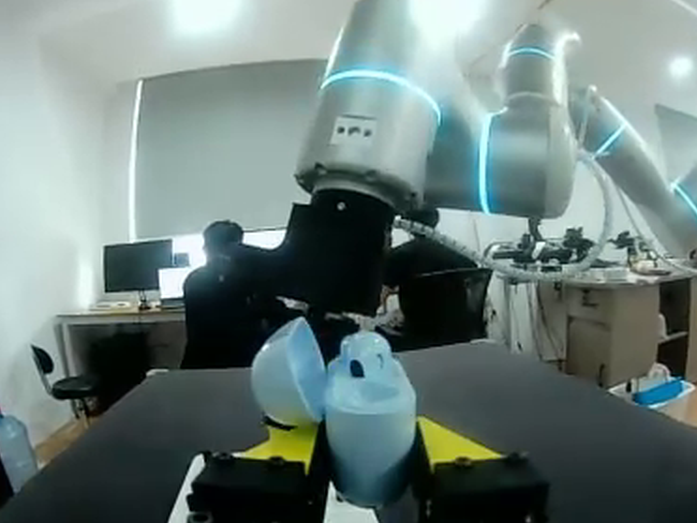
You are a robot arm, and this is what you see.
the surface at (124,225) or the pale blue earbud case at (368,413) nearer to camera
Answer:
The pale blue earbud case at (368,413).
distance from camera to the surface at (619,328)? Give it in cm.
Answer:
Around 145.3 cm.
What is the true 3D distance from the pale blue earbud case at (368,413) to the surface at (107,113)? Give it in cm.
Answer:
Around 334.2 cm.
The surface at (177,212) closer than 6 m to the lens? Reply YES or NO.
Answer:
YES.
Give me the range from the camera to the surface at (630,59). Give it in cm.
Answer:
Around 235.4 cm.
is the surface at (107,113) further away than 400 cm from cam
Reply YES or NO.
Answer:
NO.
